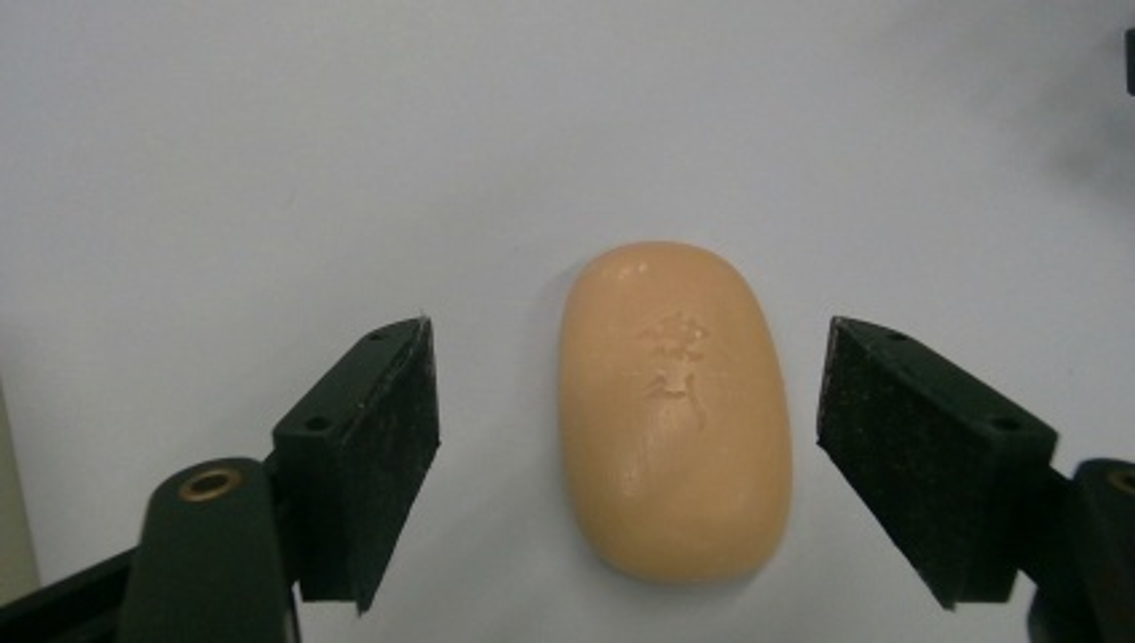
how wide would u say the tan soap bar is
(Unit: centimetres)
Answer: ~5.6 centimetres.
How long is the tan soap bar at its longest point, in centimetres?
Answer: ~8.7 centimetres.
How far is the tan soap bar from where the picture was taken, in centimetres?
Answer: ~13.5 centimetres.
